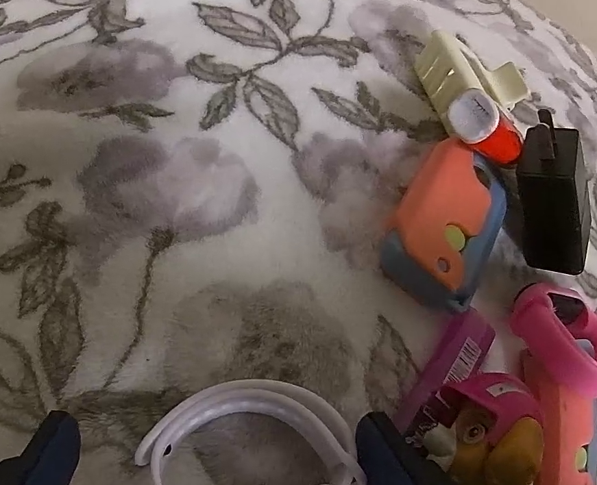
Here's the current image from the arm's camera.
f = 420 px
Of the surface at (x=319, y=7) and the surface at (x=225, y=269), the one in front from the camera's view is the surface at (x=225, y=269).
Of the surface at (x=294, y=51) and the surface at (x=22, y=395), the one in front from the camera's view is the surface at (x=22, y=395).
Of the surface at (x=486, y=99) and the surface at (x=207, y=431), the one in front from the camera's view is the surface at (x=207, y=431).
The surface at (x=130, y=292) lies at roughly 13.0 centimetres from the camera.
